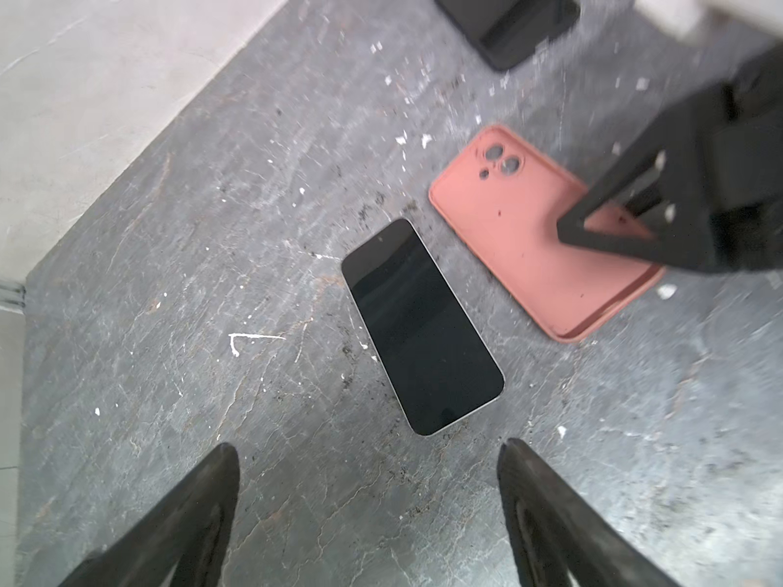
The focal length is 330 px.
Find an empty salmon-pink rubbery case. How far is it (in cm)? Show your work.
Position in the image: (524, 238)
Opposite edges: (464, 149), (615, 314)
Span in pixels = sqrt((615 - 464)^2 + (314 - 149)^2) = 224 px
Physical span: about 16.0 cm
Depth = focal length * physical span / span in pixels = 330 * 16.0 / 224 = 23.6 cm
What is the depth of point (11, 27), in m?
0.388
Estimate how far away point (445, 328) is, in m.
0.240
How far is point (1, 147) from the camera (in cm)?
45.6
